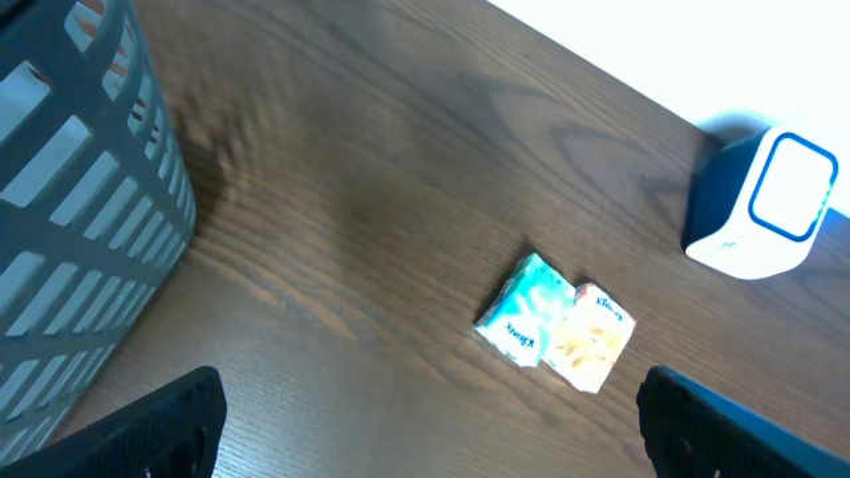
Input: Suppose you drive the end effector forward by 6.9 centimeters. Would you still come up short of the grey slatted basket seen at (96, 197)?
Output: yes
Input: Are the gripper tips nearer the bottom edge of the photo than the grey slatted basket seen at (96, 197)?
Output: yes
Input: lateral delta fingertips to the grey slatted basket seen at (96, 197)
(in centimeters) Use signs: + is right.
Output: -14.3
